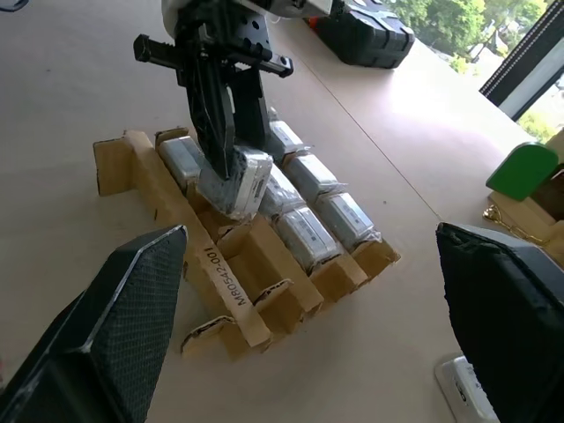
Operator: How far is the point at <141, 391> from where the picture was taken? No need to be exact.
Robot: roughly 0.07 m
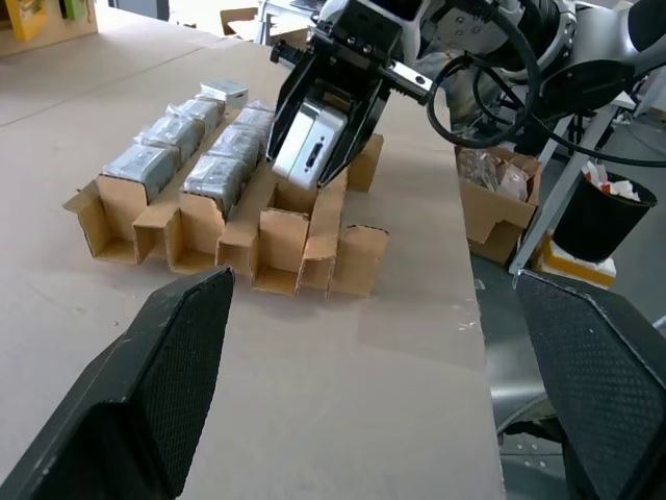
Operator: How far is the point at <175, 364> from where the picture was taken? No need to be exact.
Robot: roughly 0.07 m
